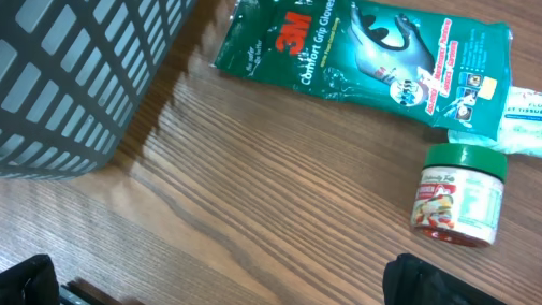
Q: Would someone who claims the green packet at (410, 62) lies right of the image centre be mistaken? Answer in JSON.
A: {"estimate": "no"}
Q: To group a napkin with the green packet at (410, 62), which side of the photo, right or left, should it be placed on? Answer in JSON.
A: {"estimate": "right"}
